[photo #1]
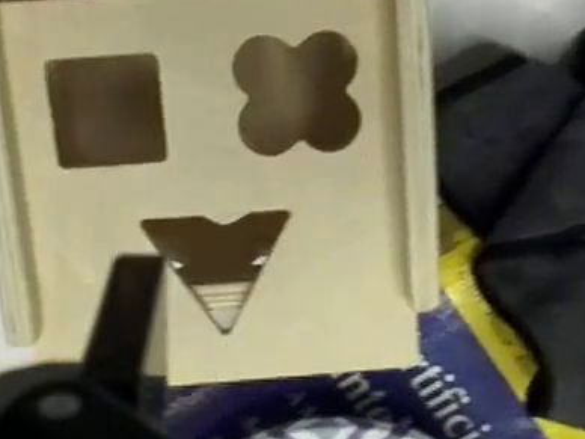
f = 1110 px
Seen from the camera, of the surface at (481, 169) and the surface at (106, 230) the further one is the surface at (481, 169).
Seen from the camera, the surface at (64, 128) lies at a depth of 35 cm.
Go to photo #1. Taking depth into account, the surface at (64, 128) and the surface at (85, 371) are 23 cm apart.
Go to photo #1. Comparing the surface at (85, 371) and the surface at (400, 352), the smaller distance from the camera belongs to the surface at (85, 371).
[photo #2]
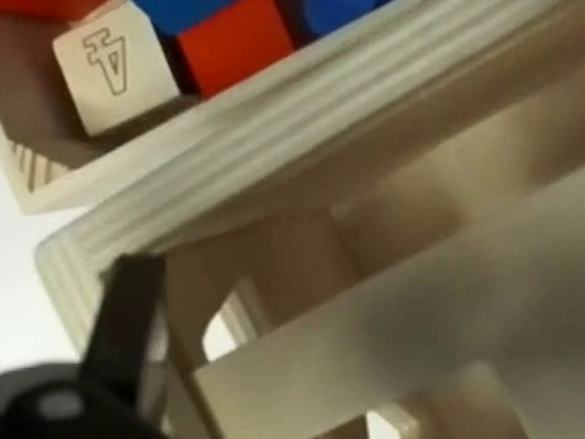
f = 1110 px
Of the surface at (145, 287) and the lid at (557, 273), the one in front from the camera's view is the surface at (145, 287).
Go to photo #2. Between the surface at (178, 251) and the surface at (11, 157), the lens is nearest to the surface at (178, 251).
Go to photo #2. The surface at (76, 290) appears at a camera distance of 18 cm.
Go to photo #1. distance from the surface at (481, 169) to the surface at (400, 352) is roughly 11 cm
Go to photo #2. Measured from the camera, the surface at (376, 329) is 18 cm away.
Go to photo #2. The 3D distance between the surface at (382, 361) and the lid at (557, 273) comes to 3 cm.
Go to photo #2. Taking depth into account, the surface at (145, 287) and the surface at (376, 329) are 5 cm apart.
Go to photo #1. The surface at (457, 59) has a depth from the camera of 47 cm.
